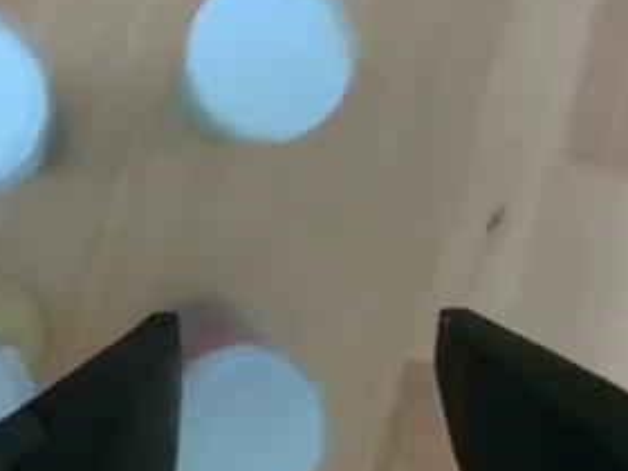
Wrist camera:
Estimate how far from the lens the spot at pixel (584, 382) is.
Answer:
8.3 centimeters.
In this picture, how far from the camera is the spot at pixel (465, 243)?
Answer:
24.0 centimeters.
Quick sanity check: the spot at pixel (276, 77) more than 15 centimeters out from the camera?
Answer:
No.
